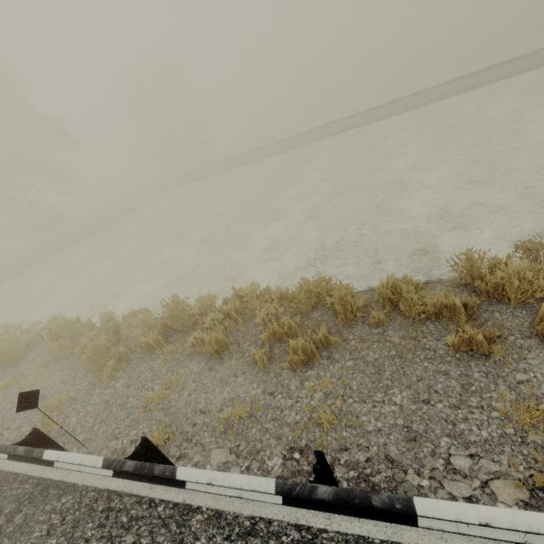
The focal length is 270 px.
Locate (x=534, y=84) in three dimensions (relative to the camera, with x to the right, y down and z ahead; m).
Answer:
(18.51, -13.23, 19.20)

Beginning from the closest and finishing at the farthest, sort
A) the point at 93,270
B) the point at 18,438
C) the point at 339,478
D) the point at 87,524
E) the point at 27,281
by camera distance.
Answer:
1. the point at 339,478
2. the point at 87,524
3. the point at 18,438
4. the point at 93,270
5. the point at 27,281

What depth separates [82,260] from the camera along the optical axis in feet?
59.1

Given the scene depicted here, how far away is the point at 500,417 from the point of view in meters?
2.83

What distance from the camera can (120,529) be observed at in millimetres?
2957

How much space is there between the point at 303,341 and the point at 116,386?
12.7 ft

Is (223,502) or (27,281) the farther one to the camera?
(27,281)

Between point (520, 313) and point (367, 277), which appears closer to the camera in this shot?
point (520, 313)

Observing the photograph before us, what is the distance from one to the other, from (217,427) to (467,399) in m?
3.16

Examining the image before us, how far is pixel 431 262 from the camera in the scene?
20.1 ft

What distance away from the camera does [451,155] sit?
12.0m

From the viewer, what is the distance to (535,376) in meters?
3.05

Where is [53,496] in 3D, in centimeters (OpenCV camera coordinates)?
(-286, 294, 356)

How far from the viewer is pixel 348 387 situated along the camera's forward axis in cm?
368

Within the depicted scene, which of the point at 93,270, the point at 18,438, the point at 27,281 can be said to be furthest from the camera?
the point at 27,281

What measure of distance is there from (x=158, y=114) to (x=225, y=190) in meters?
26.4

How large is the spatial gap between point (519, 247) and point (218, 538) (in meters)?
5.64

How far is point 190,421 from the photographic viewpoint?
4062mm

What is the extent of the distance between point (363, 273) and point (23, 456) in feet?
21.7

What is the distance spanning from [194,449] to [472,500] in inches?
122

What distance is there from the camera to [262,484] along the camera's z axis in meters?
2.20

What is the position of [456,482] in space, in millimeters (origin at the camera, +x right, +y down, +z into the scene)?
(1710, 1946, 2516)

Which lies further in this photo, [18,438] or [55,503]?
[18,438]
